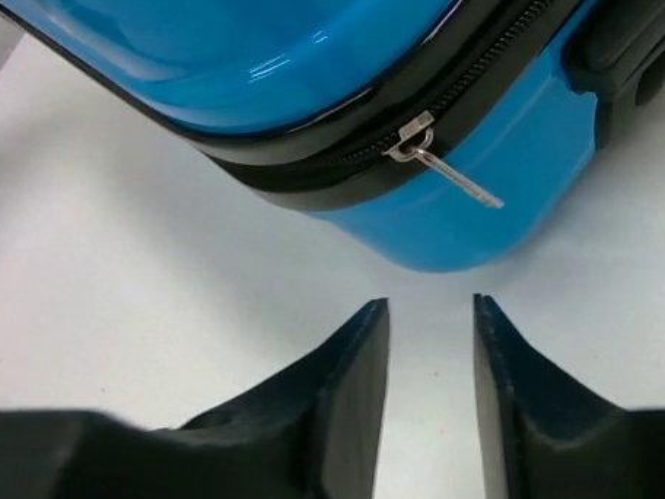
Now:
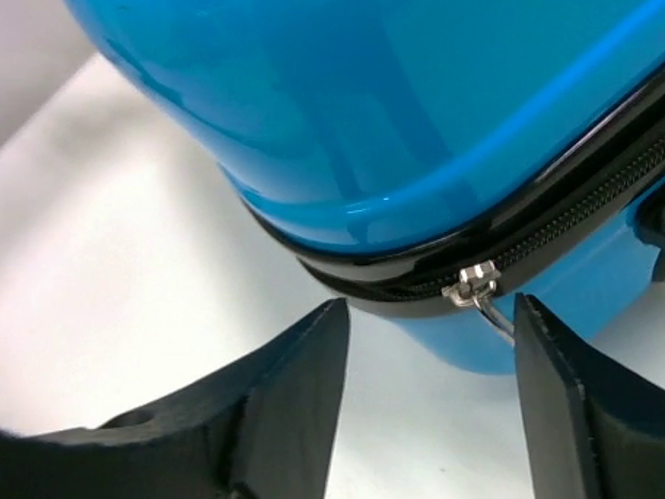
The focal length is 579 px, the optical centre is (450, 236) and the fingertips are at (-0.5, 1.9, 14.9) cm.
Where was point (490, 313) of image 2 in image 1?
[441, 166]
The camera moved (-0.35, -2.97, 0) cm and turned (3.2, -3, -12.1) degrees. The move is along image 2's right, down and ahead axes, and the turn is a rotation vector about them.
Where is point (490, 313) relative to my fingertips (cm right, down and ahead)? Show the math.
Same point in image 1: (441, 166)
Lens distortion: small
Corrected for the turn = (441, 166) rotated by (-3.2, 3, 12.1) degrees = (483, 201)
Parallax in y = 201 - 313 = -112 px
Pixels from centre = 201 - 236 = -35 px
Depth = (focal length * move down - pixels from centre * move ahead) / parallax = (579 * (-2.97) - (-35) * 0) / (-112) = (-1719.63 - 0) / (-112) = -1719.63 / (-112) = 15.4 cm
Right of the camera = (x - centre x) * depth / focal length = (490 - 450) * 15.4 / 579 = 1.1 cm
Down from the camera = (y - centre y) * depth / focal length = (313 - 236) * 15.4 / 579 = 2.0 cm
From the fingertips = (right, down, depth) - fingertips = (1.1, 2.0, 15.4) - (-0.5, 1.9, 14.9) = (1.6, 0.1, 0.5) cm
Between the fingers? yes
